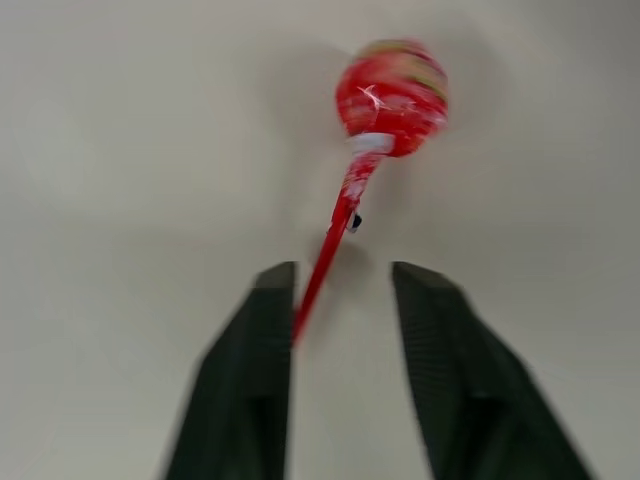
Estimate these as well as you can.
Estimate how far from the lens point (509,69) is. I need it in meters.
0.099
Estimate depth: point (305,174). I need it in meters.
0.101
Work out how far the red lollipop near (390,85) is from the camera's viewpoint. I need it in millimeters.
96
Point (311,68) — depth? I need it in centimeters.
10.0
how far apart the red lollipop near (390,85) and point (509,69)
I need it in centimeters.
3.1
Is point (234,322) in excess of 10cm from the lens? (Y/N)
N.
